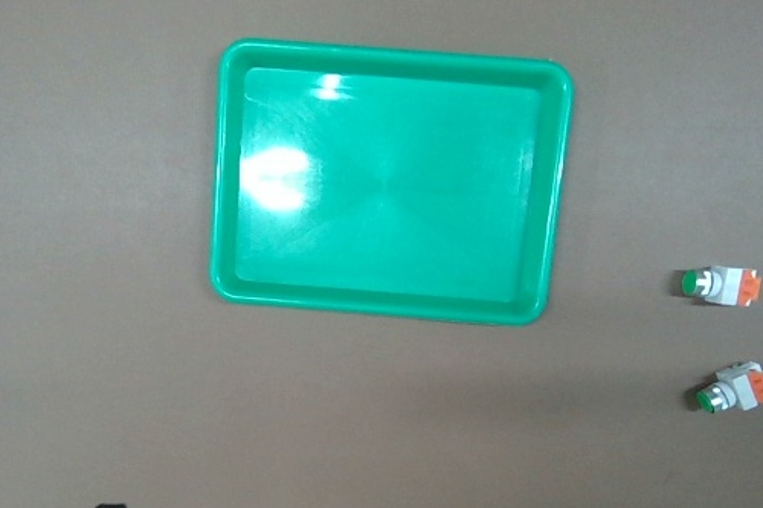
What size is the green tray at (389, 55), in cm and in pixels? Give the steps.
True span ≈ 33.6 cm
Opposite edges: (215, 168), (559, 196)
Apparent span = sqrt((559 - 215)^2 + (196 - 168)^2) = 345 px
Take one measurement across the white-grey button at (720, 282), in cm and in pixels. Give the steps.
True span ≈ 3.9 cm
Opposite edges: (719, 306), (722, 266)
Apparent span = sqrt((722 - 719)^2 + (306 - 266)^2) = 40 px
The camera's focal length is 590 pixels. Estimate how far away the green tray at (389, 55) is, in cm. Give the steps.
Distance from the camera = focal length * true span / apparent span = 590 * 33.6 / 345 = 57.5 cm
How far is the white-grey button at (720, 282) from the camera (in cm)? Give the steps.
Distance from the camera = focal length * true span / apparent span = 590 * 3.9 / 40 = 57.5 cm
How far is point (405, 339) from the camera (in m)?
0.619
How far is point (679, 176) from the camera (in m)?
0.588
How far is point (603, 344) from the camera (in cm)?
61.6
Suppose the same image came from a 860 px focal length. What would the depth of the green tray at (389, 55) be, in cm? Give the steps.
Distance from the camera = focal length * true span / apparent span = 860 * 33.6 / 345 = 83.8 cm
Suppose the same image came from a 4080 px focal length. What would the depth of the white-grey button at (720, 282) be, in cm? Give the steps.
Distance from the camera = focal length * true span / apparent span = 4080 * 3.9 / 40 = 397.8 cm
